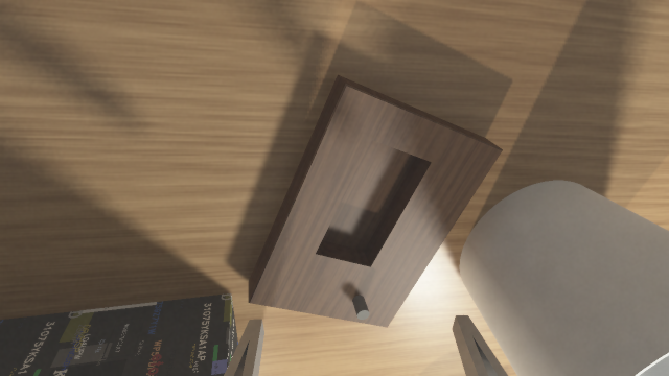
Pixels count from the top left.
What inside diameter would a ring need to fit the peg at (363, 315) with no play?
approximately 0.6 centimeters
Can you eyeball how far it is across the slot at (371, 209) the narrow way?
approximately 2.8 centimeters
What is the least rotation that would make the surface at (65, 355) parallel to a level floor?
approximately 90 deg
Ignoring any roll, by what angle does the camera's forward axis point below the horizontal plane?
approximately 59 deg
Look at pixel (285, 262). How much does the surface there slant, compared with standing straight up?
approximately 90 deg
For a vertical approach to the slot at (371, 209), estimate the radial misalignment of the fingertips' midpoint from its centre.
approximately 2.2 centimeters
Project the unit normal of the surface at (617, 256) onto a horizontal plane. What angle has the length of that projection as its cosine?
approximately 3 deg
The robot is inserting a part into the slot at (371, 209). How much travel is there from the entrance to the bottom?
approximately 1.2 centimeters
